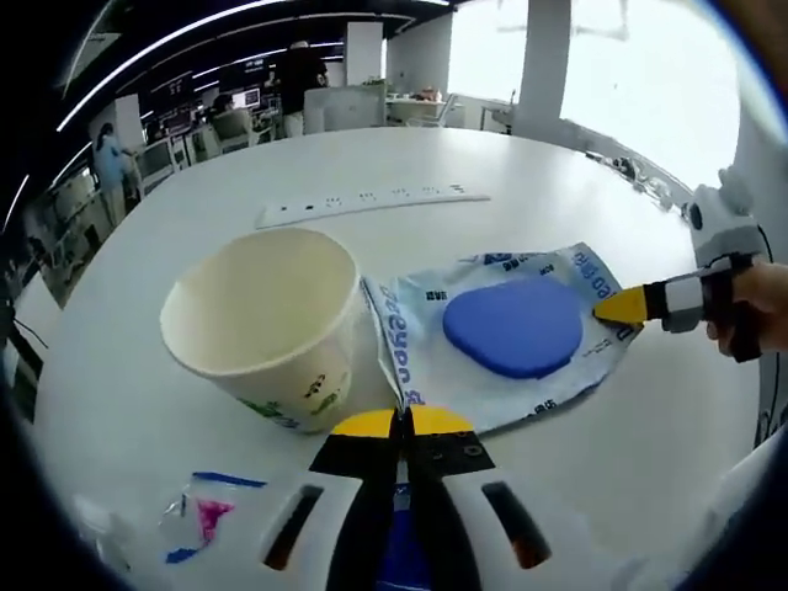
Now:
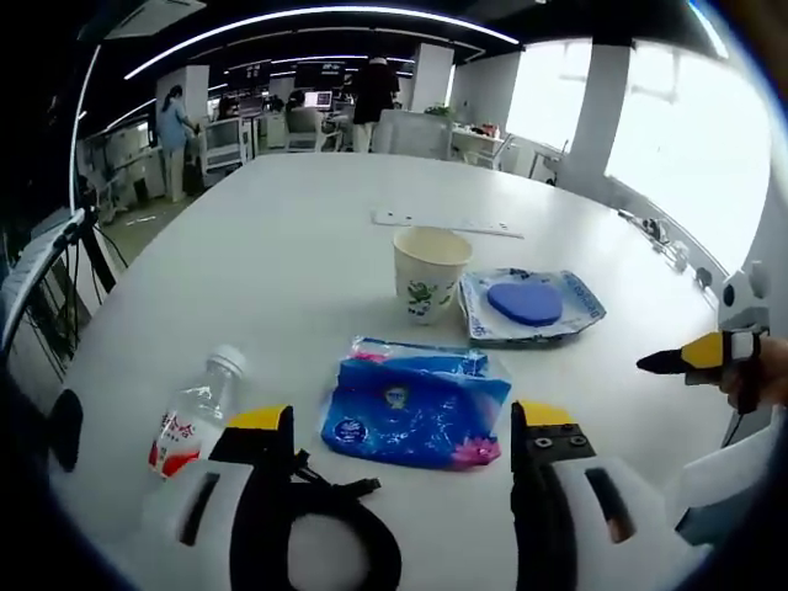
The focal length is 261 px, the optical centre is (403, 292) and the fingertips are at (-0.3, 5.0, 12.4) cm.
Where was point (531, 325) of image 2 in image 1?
[529, 378]
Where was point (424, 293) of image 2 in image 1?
[267, 411]
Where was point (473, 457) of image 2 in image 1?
out of view
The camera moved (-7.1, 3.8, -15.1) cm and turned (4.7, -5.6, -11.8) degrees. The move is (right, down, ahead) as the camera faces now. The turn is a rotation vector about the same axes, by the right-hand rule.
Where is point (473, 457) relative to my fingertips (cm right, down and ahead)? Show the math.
Match in image 1: out of view, so can't triangulate
Estimated depth ≈ 15.2 cm
Right of the camera ≈ 5.0 cm
Down from the camera ≈ 11.6 cm
Offset = (right, down, depth) − fingertips = (5.0, 11.6, 15.2) − (-0.3, 5.0, 12.4) = (5.3, 6.6, 2.8) cm
Between the fingers? no
